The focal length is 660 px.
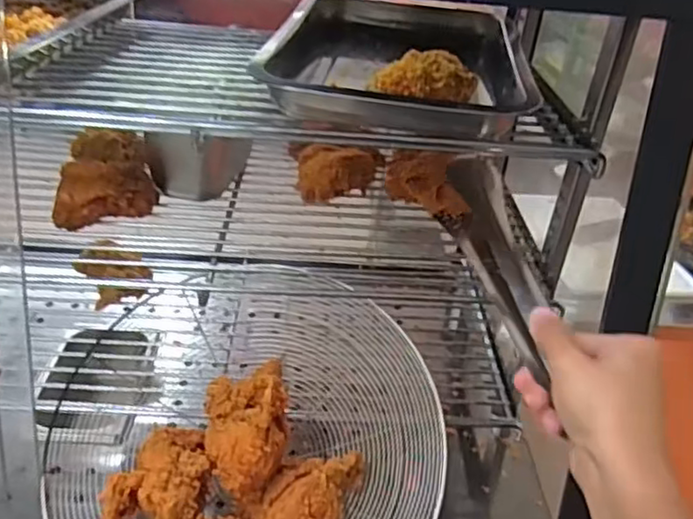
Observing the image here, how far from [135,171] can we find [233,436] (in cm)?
26.7

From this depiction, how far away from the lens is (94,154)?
2.023 ft

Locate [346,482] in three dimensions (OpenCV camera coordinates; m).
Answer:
(0.000, 0.169, 0.499)

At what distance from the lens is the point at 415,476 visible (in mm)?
477

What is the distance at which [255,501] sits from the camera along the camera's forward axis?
47.0 cm

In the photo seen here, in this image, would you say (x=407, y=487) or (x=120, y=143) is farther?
(x=120, y=143)

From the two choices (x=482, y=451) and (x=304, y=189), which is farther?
(x=482, y=451)

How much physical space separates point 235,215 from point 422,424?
257 mm

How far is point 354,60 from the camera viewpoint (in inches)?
23.94

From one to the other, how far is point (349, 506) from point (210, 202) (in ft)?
0.98

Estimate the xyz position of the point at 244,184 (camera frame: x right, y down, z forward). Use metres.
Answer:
(-0.103, -0.076, 0.665)

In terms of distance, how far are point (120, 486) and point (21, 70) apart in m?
0.32

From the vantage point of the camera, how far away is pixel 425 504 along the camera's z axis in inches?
18.03

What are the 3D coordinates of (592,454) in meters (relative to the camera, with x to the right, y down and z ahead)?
(0.124, 0.099, 0.331)

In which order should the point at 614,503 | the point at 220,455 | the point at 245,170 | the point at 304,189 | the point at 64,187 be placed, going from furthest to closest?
the point at 245,170 > the point at 304,189 > the point at 64,187 > the point at 220,455 > the point at 614,503

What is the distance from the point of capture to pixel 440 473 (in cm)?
46.2

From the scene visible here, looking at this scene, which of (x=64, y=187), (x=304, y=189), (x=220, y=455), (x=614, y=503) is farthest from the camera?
(x=304, y=189)

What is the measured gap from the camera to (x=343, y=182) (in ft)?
1.96

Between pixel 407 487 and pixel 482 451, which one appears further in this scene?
pixel 482 451

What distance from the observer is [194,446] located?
1.622 ft

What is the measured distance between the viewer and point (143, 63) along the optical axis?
0.61m

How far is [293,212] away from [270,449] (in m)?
0.23

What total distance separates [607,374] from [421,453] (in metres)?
0.18
